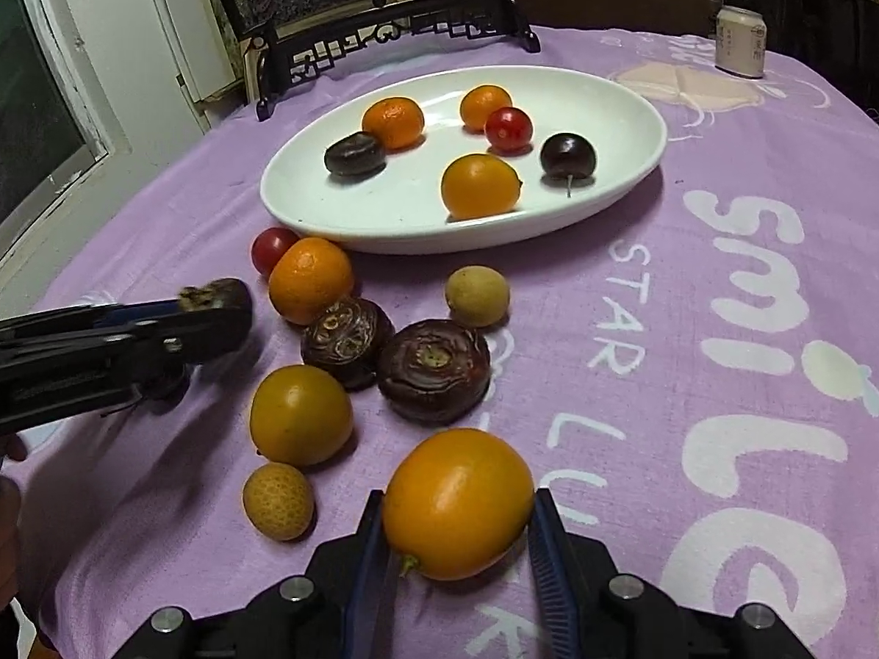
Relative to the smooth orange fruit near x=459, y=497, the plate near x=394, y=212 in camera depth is farther.
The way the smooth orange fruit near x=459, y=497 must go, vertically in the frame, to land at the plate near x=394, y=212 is up.
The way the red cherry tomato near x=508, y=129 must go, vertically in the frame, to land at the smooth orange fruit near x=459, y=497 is down.
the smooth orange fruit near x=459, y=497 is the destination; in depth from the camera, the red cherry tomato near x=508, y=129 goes closer
